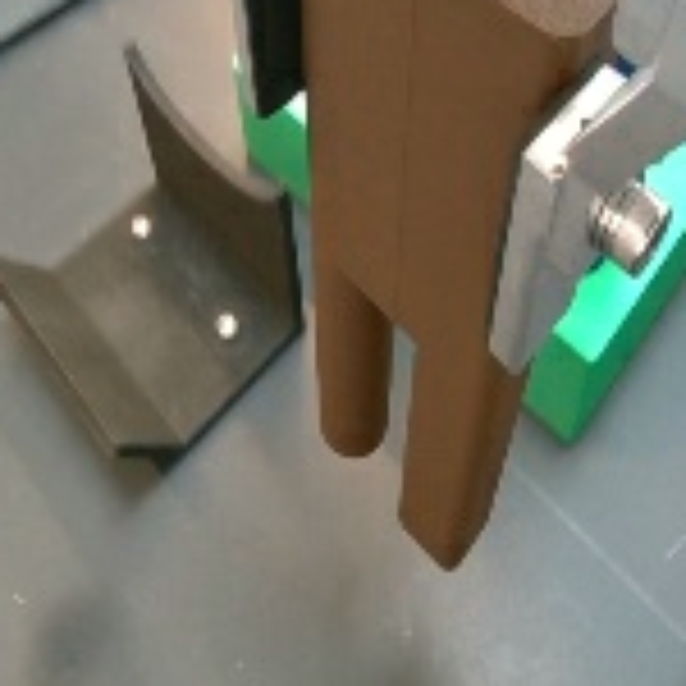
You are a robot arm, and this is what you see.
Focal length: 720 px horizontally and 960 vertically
Where along the depth axis is the spot at pixel x=244, y=377, counting from the camera?
0.347m.
Where along the depth axis is the spot at pixel x=240, y=349, counting from the camera?
0.355m.
Where along the depth axis is the spot at pixel x=194, y=619, counting from the camera?
0.300m.
Where along the depth axis is the spot at pixel x=48, y=473, counting from the camera?
0.336m.
Where along the depth axis is the spot at pixel x=340, y=148, counting from the camera?
0.169m.
Where along the depth axis is the spot at pixel x=509, y=66, counting from the camera?
0.121m.
Checking: how far is the spot at pixel x=139, y=578 from my camera right now?
0.310m.
